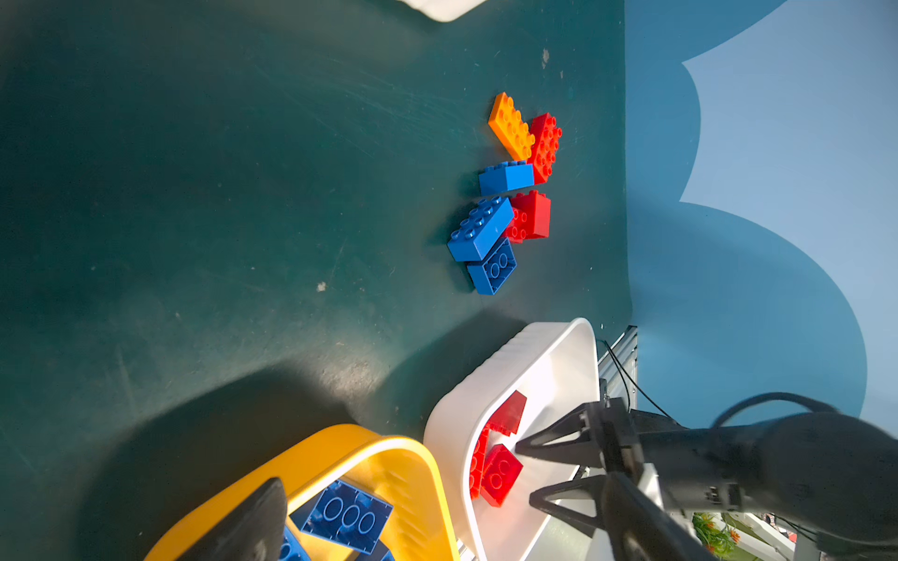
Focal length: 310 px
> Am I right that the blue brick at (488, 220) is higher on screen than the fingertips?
Yes.
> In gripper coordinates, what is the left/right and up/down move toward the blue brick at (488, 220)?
4.2 cm to the right, 2.6 cm up.
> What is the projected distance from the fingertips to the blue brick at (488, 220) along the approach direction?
Approx. 21.1 cm.
